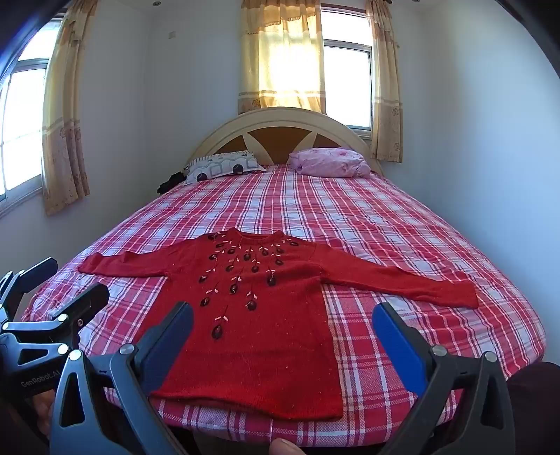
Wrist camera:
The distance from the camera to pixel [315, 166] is 4.6 feet.
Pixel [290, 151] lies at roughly 6.0 feet from the camera.
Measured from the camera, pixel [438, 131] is 4.9 feet away.
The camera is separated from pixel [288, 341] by 1.0 feet.
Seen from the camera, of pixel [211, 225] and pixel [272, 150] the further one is pixel [272, 150].
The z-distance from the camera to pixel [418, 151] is 5.7 feet.
